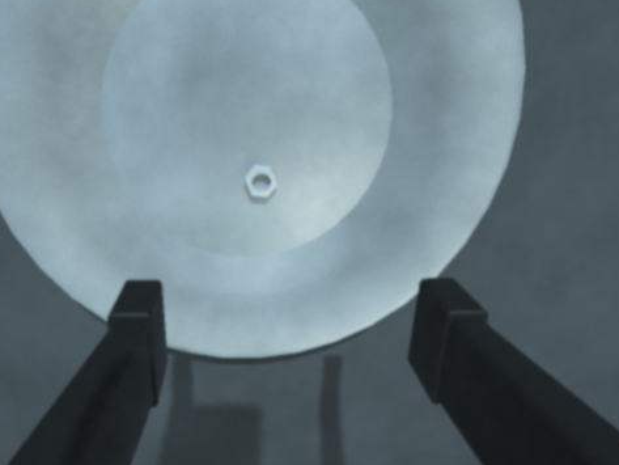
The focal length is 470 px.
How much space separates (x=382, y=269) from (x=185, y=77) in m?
0.13

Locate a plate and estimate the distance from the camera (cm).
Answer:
[230,76], 20.6 cm

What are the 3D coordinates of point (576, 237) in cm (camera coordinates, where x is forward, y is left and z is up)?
(26.8, -13.8, -0.4)

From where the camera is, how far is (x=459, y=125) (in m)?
0.22

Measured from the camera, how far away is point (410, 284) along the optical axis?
0.780ft

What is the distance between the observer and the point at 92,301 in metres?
0.21

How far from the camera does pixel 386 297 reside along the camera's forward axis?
0.785 ft

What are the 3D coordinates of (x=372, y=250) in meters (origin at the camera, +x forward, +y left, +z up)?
(0.239, -0.030, -0.009)

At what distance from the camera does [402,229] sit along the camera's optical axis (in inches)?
9.29

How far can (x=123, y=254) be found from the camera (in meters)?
0.22

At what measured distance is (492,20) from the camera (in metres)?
0.20

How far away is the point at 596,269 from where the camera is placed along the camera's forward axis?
0.912 feet

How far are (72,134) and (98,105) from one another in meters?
0.02

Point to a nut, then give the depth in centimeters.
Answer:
(267, 187), 22.2 centimeters
